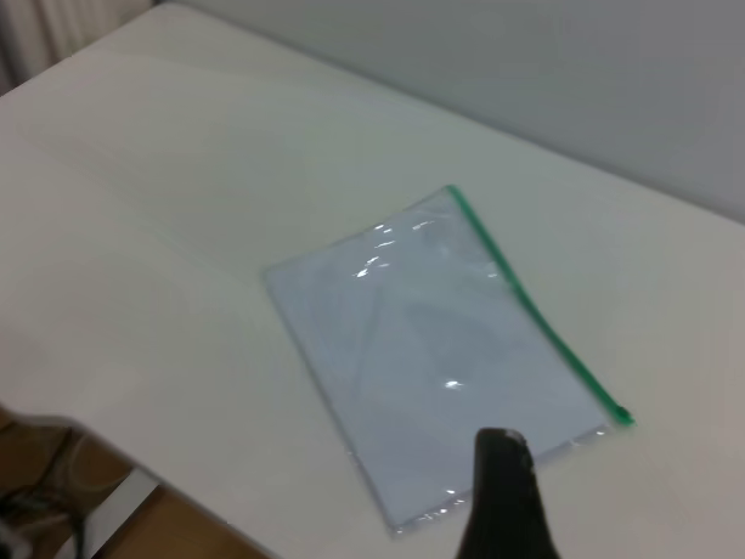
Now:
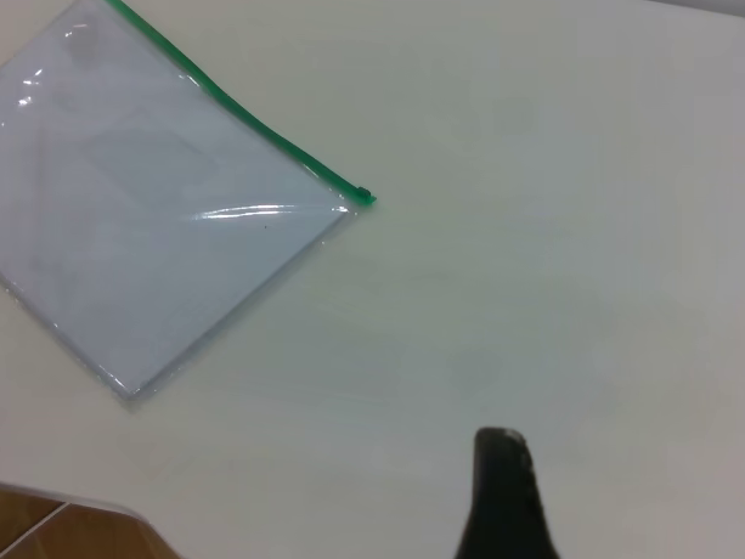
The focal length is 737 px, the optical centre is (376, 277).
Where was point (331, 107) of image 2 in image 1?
[615, 332]
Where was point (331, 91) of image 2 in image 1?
[618, 318]
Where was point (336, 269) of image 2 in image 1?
[586, 477]
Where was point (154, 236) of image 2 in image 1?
[444, 399]
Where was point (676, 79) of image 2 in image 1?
out of view
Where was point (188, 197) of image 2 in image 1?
[478, 375]
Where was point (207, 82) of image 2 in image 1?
[515, 283]
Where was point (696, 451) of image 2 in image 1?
out of view
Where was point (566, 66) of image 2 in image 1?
out of view
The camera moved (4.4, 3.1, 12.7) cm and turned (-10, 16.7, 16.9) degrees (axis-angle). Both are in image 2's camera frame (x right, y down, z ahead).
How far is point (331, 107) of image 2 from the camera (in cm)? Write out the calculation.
Same point in image 1: (615, 332)
Lens distortion: small
Without the rotation = (615, 332) rotated by (10, -16.7, -16.9) degrees = (383, 166)
Disparity in y = 166 - 107 = 59 px
Pixels from centre = 166 - 277 = -111 px
Depth = (focal length * move down - pixels from centre * move ahead) / disparity = (737 * 3.1 - (-111) * 12.7) / 59 = (2284.7 - (-1409.7)) / 59 = 3694.4 / 59 = 62.6 cm
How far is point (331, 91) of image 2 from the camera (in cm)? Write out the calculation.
Same point in image 1: (618, 318)
Lens distortion: small
Without the rotation = (618, 318) rotated by (10, -16.7, -16.9) degrees = (382, 152)
Disparity in y = 152 - 91 = 61 px
Pixels from centre = 152 - 277 = -125 px
Depth = (focal length * move down - pixels from centre * move ahead) / disparity = (737 * 3.1 - (-125) * 12.7) / 61 = (2284.7 - (-1587.5)) / 61 = 3872.2 / 61 = 63.5 cm
